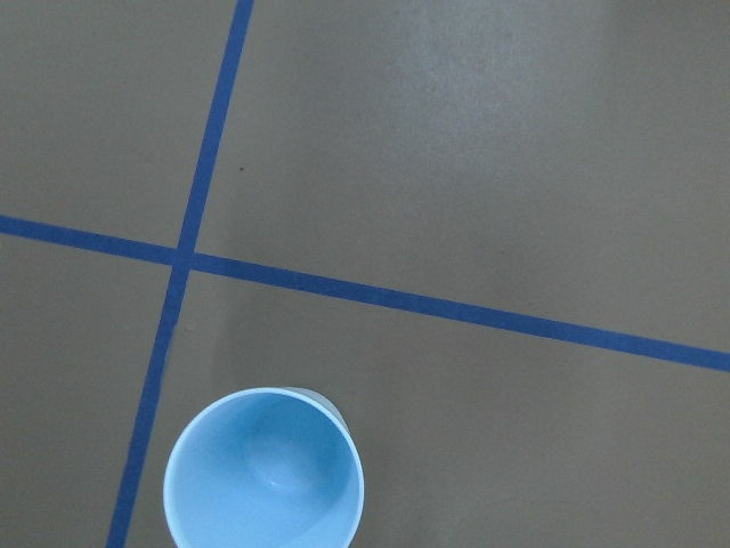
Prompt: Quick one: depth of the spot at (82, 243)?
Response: Roughly 29.8 centimeters.

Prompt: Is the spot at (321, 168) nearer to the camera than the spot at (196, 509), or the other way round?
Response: The spot at (196, 509) is nearer.

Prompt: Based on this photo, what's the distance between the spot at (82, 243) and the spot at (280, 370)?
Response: It comes to 13.3 centimeters.

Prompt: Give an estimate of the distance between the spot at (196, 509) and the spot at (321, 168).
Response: Approximately 18.3 centimeters.

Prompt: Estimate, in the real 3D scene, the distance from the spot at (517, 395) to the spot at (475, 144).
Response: Approximately 14.1 centimeters.

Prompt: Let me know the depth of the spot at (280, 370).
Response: 28.9 centimeters.

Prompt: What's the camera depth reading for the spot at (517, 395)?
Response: Depth: 28.5 centimeters.

